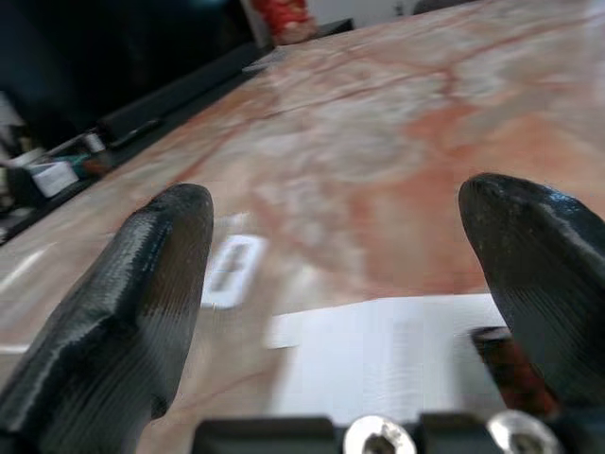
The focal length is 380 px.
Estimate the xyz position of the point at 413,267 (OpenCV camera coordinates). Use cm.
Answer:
(5.3, 2.1, 17.8)

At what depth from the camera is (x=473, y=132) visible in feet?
0.873

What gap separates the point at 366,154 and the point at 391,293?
146mm

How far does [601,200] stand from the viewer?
0.580 feet

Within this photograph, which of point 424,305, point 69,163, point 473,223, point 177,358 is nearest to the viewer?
point 177,358

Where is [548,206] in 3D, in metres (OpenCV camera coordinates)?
(0.046, -0.003, 0.070)

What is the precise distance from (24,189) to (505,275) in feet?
3.859

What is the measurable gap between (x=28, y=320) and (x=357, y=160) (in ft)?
0.815

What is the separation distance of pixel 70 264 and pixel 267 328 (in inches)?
8.17

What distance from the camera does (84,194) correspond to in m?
0.449

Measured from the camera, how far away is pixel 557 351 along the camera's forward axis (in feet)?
0.221

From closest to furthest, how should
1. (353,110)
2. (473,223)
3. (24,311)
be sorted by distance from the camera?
(473,223), (24,311), (353,110)

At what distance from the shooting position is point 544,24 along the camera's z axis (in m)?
0.411

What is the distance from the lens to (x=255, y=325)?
180 mm

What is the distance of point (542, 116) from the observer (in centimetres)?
25.5

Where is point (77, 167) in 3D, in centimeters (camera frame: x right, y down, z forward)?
(-60.3, -14.9, 104.1)

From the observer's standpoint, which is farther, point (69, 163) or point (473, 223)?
point (69, 163)

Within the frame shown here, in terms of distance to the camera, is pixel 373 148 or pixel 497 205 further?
pixel 373 148

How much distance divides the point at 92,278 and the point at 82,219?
1.201ft

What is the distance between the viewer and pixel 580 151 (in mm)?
211

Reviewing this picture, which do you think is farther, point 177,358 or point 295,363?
point 295,363

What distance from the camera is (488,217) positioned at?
0.086 metres

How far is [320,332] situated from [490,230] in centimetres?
7.1
